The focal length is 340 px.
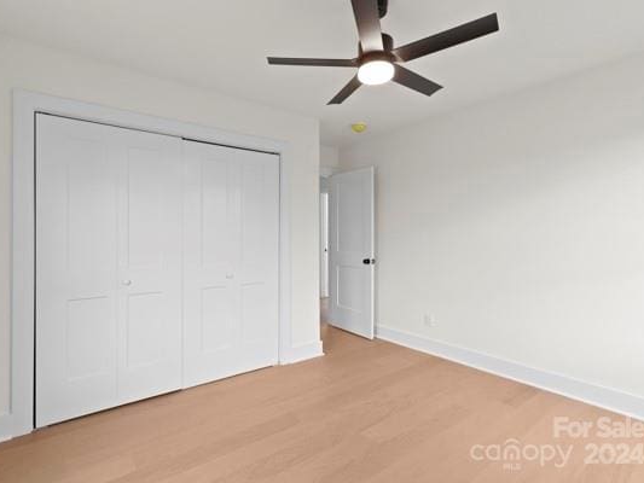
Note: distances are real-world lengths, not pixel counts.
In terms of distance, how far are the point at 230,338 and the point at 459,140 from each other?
2796 mm

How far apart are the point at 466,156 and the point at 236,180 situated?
2143 mm

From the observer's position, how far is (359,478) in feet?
5.57

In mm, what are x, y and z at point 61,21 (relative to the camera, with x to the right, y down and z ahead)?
(-1453, -1226, 1808)

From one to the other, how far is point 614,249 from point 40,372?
3881mm

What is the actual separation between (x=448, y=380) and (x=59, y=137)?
3396 millimetres

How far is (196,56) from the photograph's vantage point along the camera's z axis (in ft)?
7.22

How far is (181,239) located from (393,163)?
246 cm

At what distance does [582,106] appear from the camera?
8.29 feet

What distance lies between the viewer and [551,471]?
1.80 metres

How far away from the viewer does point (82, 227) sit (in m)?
2.17

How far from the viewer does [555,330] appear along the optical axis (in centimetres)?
270

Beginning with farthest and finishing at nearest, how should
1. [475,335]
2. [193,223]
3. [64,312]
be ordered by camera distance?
[475,335] → [193,223] → [64,312]

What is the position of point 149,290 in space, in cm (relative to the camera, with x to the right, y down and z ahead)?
(-129, 36, 245)

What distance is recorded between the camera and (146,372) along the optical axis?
2.45m

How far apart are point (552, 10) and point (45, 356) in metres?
3.55

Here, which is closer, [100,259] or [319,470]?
[319,470]

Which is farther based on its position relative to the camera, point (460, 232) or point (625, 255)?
point (460, 232)

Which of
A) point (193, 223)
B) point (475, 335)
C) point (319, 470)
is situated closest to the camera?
point (319, 470)

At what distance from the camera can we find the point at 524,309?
113 inches

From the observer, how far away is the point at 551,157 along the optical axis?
2678 mm

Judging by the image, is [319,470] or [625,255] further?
[625,255]

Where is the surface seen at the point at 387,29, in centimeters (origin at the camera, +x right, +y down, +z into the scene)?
(37, -122, 196)
